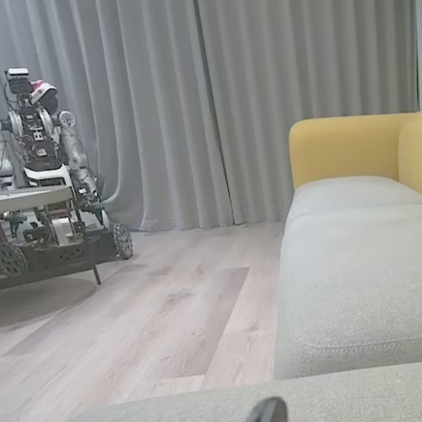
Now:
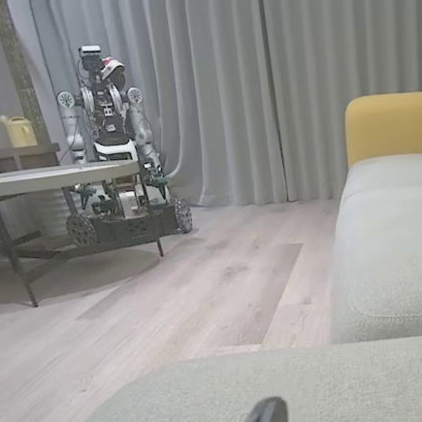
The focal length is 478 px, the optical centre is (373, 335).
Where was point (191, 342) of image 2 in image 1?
[129, 377]
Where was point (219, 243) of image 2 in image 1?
[161, 269]
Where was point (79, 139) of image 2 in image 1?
[7, 164]
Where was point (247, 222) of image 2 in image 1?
[191, 247]
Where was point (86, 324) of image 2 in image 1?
[14, 361]
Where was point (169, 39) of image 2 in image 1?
[105, 61]
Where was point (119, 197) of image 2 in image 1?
[53, 224]
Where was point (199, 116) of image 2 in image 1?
[138, 140]
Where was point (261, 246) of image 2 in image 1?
[206, 271]
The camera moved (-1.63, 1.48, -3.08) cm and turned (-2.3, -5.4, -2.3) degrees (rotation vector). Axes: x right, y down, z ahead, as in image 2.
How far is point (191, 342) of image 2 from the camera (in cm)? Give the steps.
Match in image 1: (129, 377)
Lens distortion: small
Corrected for the turn = (129, 377) rotated by (2.3, 5.4, 2.3) degrees = (183, 348)
Shift in x = 183 - 191 = -8 px, too small to triangulate
Depth by eye: about 144.1 cm
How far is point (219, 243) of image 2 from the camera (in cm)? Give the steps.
Match in image 1: (161, 269)
Lens distortion: small
Corrected for the turn = (161, 269) rotated by (2.3, 5.4, 2.3) degrees = (215, 245)
Shift in x = 215 - 219 = -4 px, too small to triangulate
Depth by eye: about 259.3 cm
